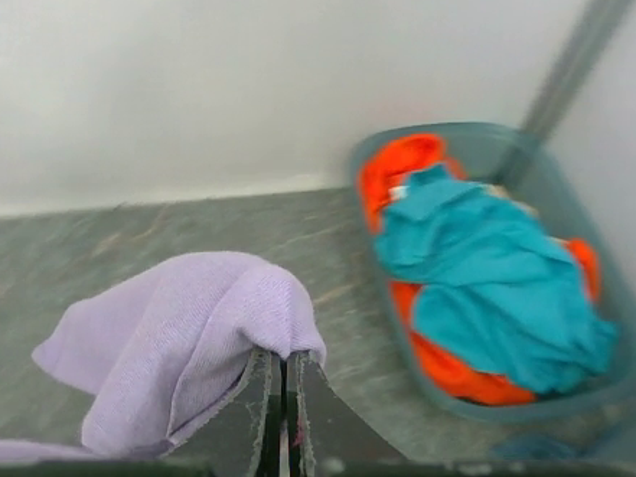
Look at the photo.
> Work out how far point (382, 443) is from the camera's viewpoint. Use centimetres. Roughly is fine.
8
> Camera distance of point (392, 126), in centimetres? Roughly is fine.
68
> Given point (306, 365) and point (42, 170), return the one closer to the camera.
point (306, 365)
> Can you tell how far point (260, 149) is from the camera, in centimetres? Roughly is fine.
67
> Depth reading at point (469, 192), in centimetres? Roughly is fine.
61
